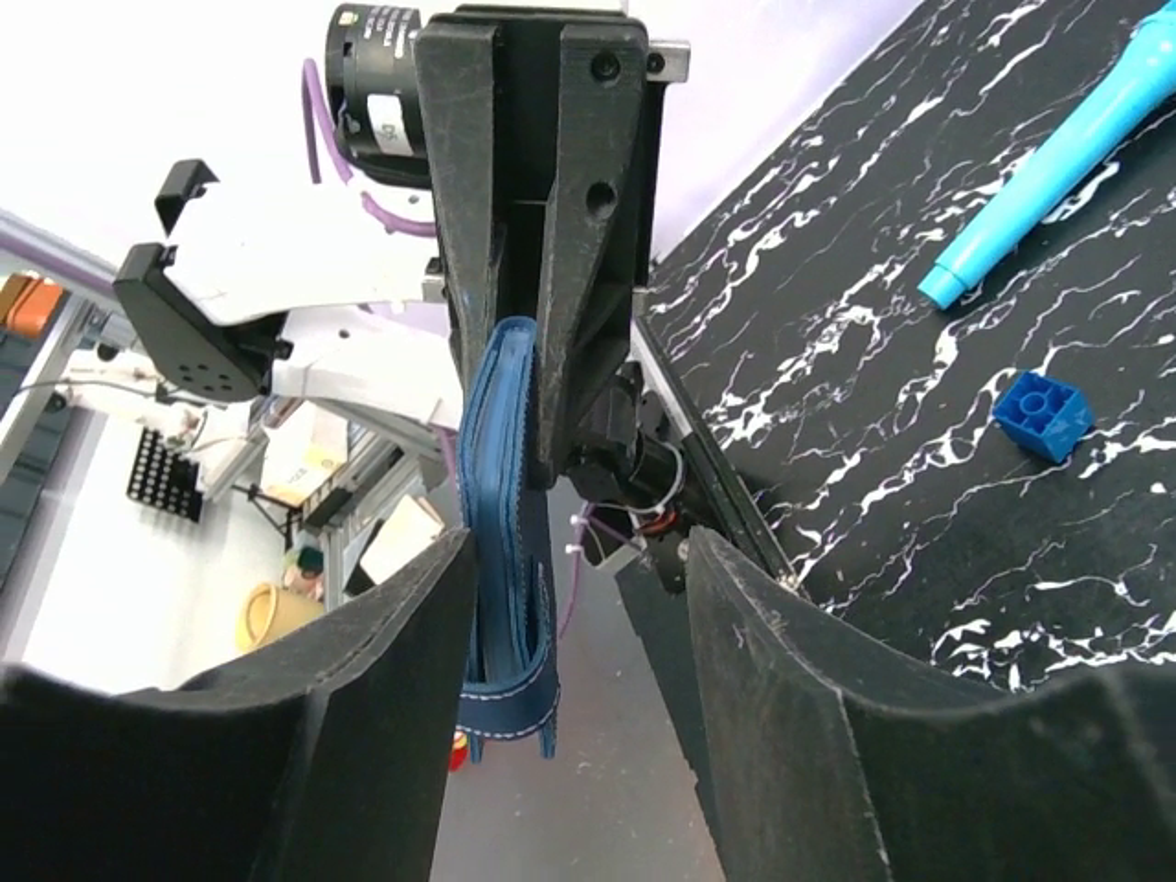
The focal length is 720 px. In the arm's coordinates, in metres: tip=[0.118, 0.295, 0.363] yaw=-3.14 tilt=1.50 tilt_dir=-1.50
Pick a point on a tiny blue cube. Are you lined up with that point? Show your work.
Tiny blue cube: at (1042, 412)
Where the gripper would land, going straight down: (1057, 780)
Gap right in the picture ≈ 0.063 m, after correcting for the viewing angle (in raw pixels, the point is left of the landing spot)
Gap up in the picture ≈ 0.175 m
Picture right, in the arm's axes = (cos(yaw), sin(yaw)) = (cos(-3.14), sin(-3.14)) = (-1.000, -0.002)
Picture up, in the arm's axes = (-sin(yaw), cos(yaw)) = (0.002, -1.000)
Move = gap right × picture right + gap up × picture up = 0.063 × (-1.000, -0.002) + 0.175 × (0.002, -1.000) = (-0.063, -0.175) m
Goal = tip + move = (0.118, 0.295) + (-0.063, -0.175) = (0.055, 0.120) m
Length of the move = √((-0.063)² + (-0.175)²) = 0.186 m
Lined up (within 0.02 m)? 0.186 ≥ 0.02, so no
